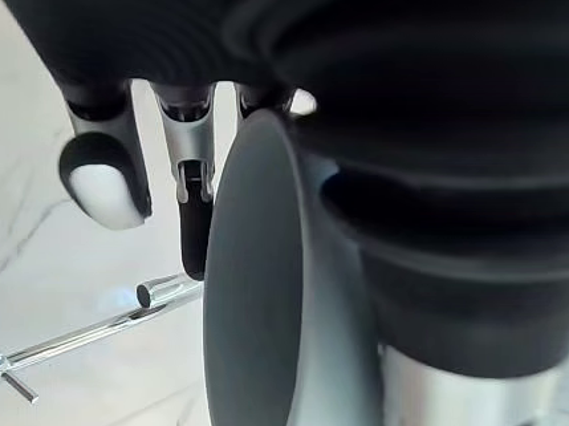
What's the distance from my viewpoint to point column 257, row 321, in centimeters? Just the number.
14.9
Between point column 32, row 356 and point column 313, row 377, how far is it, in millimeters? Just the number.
406
